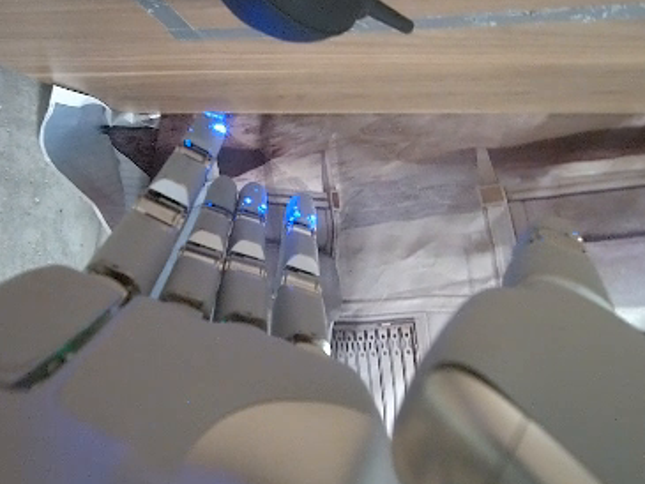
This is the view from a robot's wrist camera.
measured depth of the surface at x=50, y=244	462 mm.
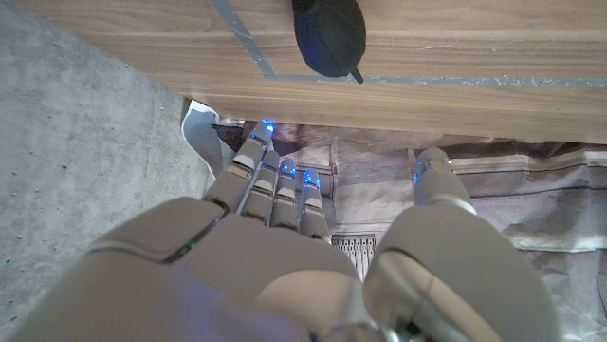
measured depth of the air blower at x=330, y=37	149 mm.
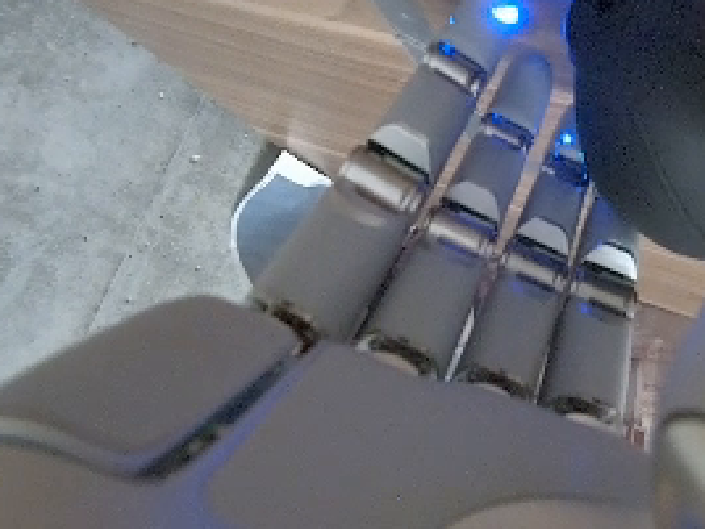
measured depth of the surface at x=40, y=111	387 mm.
